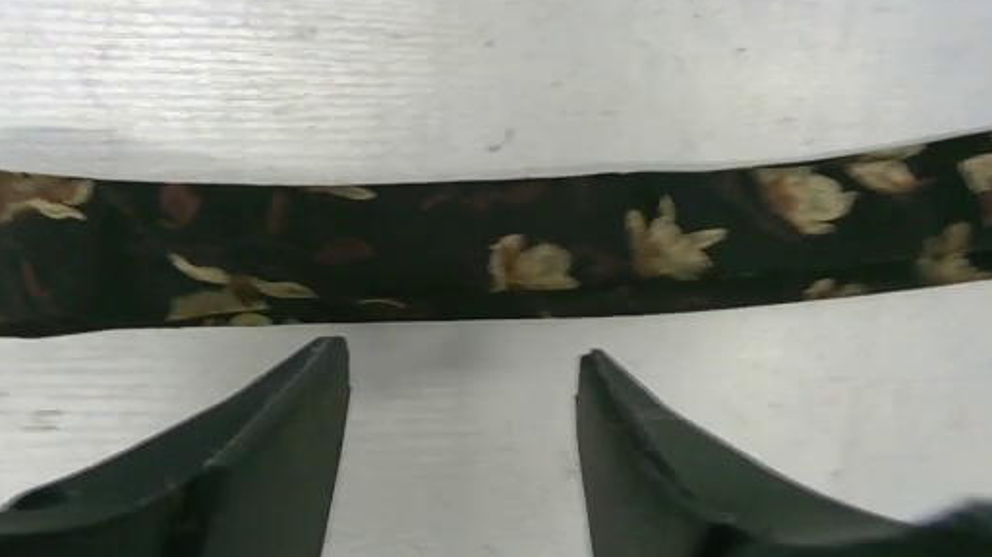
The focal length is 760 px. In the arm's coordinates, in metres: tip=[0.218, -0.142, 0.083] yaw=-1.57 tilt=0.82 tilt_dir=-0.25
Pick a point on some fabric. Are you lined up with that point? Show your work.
Fabric: at (14, 254)
Going straight down, the gripper lands at: (409, 310)
Gap right in the picture ≈ -0.097 m
Gap up in the picture ≈ 0.018 m
Picture right, in the arm's axes = (cos(yaw), sin(yaw)) = (cos(-1.57), sin(-1.57)) = (0.001, -1.000)
Picture up, in the arm's axes = (-sin(yaw), cos(yaw)) = (1.000, 0.001)
Move = gap right × picture right + gap up × picture up = -0.097 × (0.001, -1.000) + 0.018 × (1.000, 0.001) = (0.018, 0.097) m
New position = tip + move = (0.218, -0.142) + (0.018, 0.097) = (0.236, -0.045) m
Length of the move = √(0.018² + 0.097²) = 0.099 m
Lined up (within 0.02 m)? 0.099 ≥ 0.02, so no
